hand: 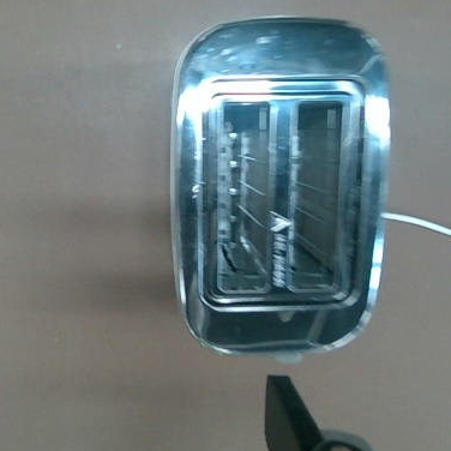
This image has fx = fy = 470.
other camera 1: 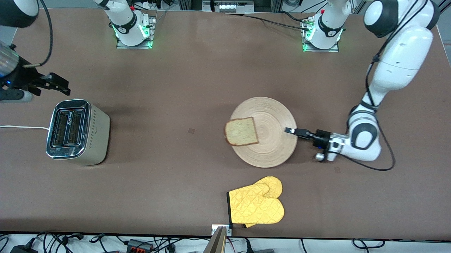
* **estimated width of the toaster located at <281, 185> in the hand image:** 0.158 meters.
